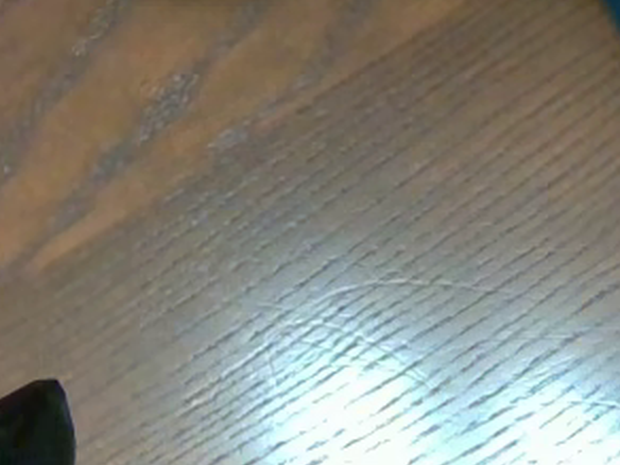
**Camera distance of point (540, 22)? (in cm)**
about 16.5 cm

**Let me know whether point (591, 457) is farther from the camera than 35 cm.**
nope

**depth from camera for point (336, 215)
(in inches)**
about 7.3 in

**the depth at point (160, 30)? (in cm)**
about 18.0 cm

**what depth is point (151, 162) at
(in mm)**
about 190 mm

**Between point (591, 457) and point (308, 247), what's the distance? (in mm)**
about 102 mm

